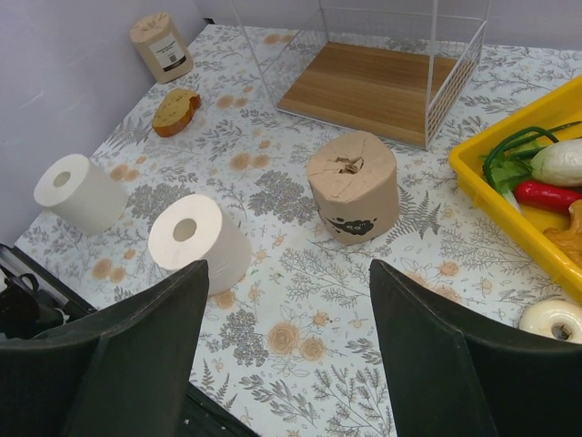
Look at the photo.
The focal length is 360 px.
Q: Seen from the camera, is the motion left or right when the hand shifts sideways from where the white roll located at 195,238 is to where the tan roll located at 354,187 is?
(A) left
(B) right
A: (B) right
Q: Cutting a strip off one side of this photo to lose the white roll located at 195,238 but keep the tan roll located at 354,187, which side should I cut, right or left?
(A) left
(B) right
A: (A) left
